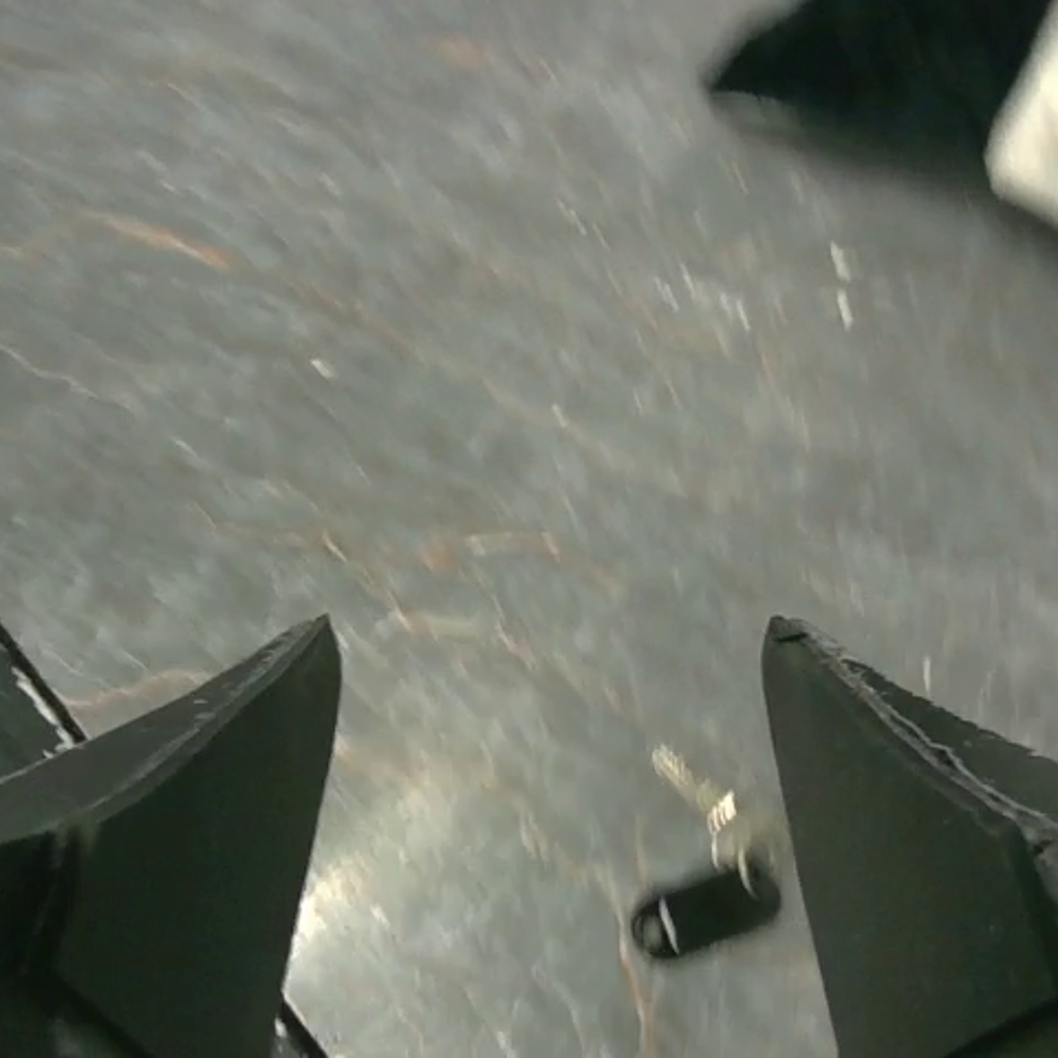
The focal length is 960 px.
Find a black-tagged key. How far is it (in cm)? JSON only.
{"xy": [691, 915], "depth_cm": 29.8}
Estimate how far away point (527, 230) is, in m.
0.429
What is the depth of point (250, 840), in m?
0.108
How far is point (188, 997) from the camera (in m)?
0.090
